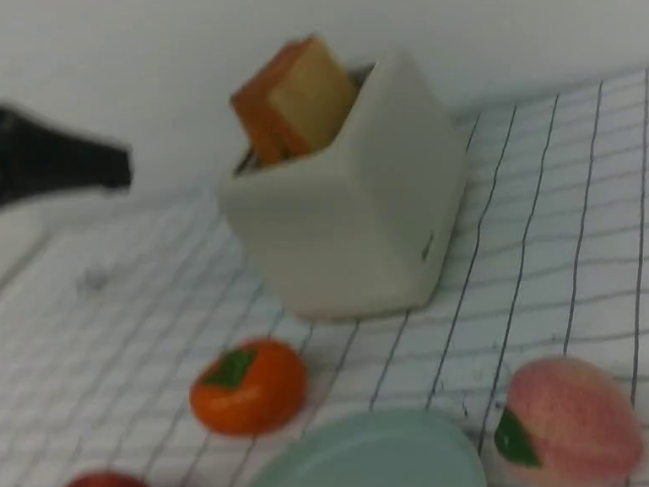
does the spot at [375, 179] exceed 300 mm in distance from the camera
Reply YES or NO.
YES

Taking depth into account, what's the distance between the spot at [375, 179] and the spot at [58, 219] (mm)?
874

Does the spot at [121, 338] lie beyond 400 mm of the camera? Reply YES or NO.
YES

